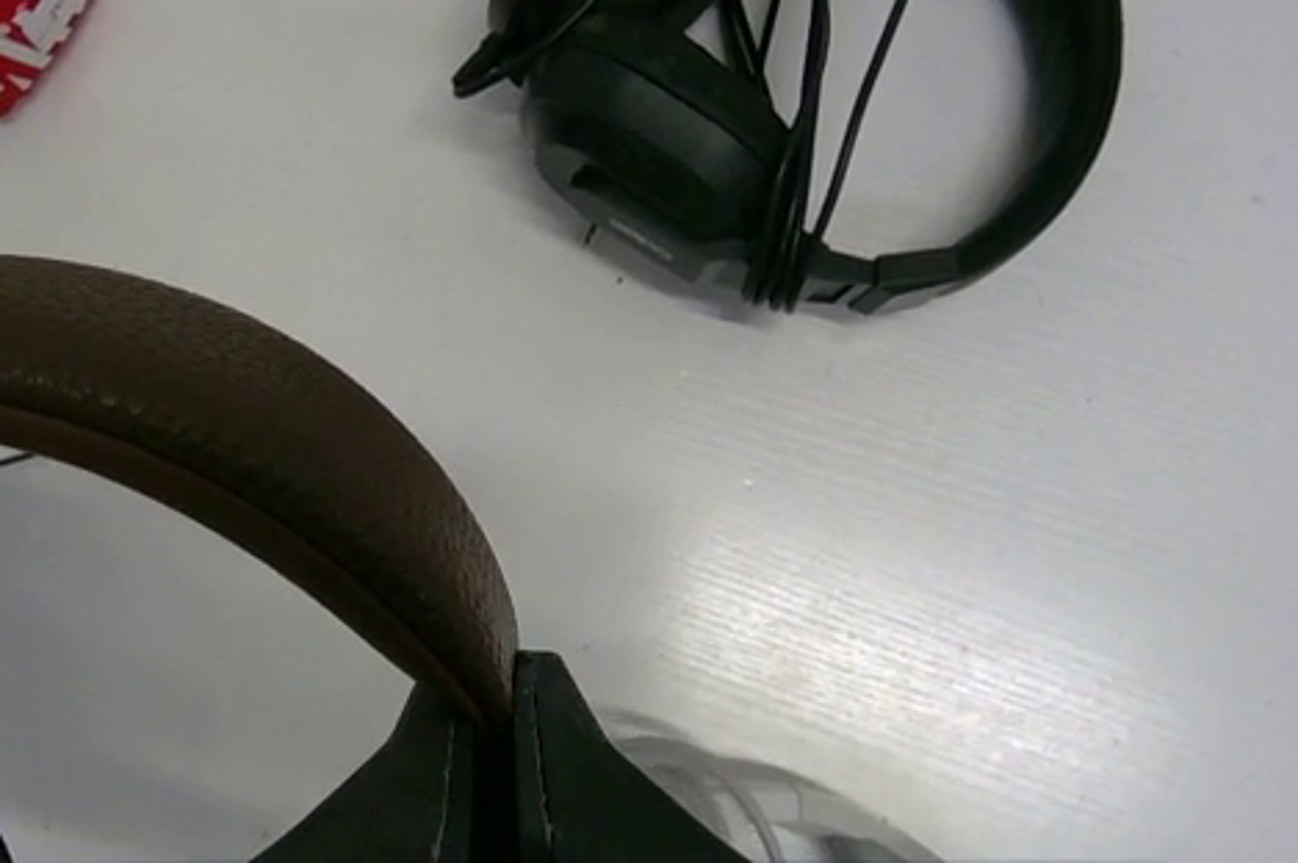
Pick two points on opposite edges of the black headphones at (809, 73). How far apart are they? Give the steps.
True span ≈ 20.1 cm
Opposite edges: (458, 73), (1119, 73)
Span in pixels = 1119 - 458 = 661 px
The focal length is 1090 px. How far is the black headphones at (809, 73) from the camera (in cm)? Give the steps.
Distance from the camera = focal length * true span / span in pixels = 1090 * 20.1 / 661 = 33.1 cm
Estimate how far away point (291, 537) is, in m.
0.104
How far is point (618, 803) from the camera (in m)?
0.089
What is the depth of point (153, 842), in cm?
37.9
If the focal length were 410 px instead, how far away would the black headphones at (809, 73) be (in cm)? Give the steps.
Distance from the camera = focal length * true span / span in pixels = 410 * 20.1 / 661 = 12.5 cm
